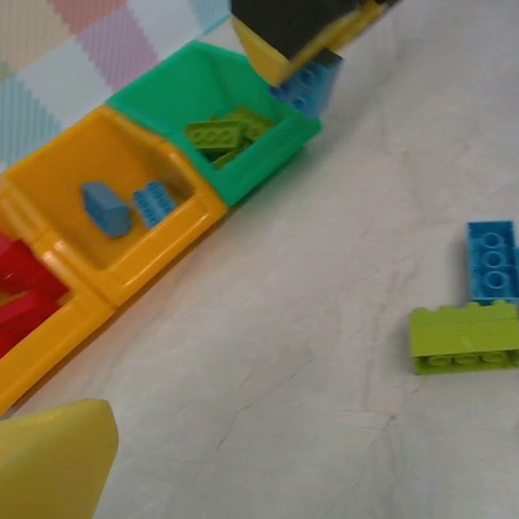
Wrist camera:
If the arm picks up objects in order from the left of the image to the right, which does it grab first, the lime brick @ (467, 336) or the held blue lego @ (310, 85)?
the held blue lego
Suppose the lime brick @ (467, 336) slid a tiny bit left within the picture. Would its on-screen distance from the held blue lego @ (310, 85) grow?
no
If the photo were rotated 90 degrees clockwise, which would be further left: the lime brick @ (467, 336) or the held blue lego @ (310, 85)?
the lime brick
